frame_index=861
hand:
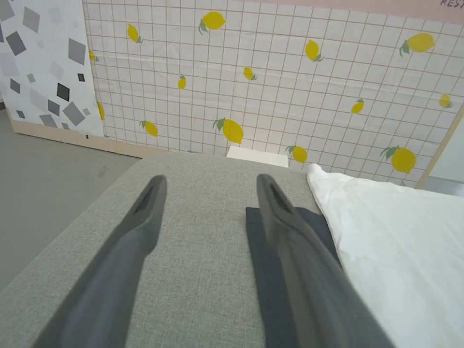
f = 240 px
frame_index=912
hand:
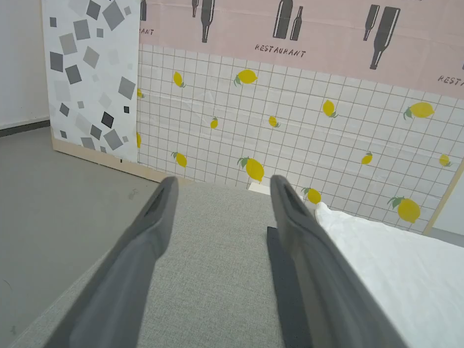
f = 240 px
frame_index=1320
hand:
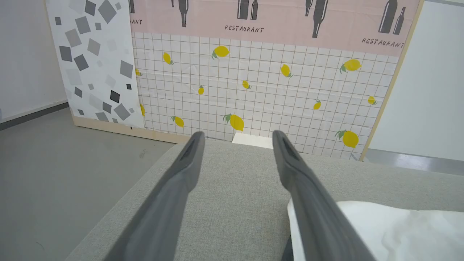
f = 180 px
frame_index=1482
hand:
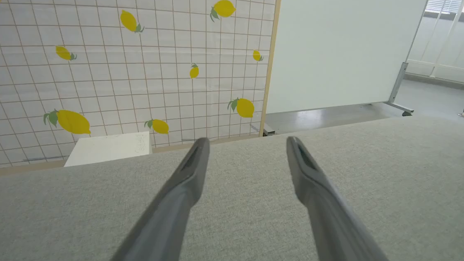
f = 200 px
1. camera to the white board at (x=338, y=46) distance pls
1.064 m
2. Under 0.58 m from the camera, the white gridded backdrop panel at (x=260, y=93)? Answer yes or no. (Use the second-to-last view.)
no
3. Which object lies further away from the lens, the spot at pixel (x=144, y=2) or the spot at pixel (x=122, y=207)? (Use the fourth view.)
the spot at pixel (x=144, y=2)
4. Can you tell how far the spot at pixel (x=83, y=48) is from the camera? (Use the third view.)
0.948 m
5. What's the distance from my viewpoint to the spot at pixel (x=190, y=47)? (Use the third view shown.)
0.852 m
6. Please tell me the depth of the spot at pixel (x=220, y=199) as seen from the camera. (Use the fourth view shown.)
0.197 m
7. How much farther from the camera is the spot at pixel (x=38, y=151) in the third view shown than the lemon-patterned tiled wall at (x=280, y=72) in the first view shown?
0.194 m
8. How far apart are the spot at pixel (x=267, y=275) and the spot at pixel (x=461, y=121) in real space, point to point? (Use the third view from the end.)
0.876 m
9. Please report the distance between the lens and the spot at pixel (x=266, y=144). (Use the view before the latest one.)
0.890 m
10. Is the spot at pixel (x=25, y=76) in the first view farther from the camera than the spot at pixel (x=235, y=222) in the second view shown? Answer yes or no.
yes
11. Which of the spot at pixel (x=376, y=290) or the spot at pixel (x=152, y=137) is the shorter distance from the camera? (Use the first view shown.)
the spot at pixel (x=376, y=290)
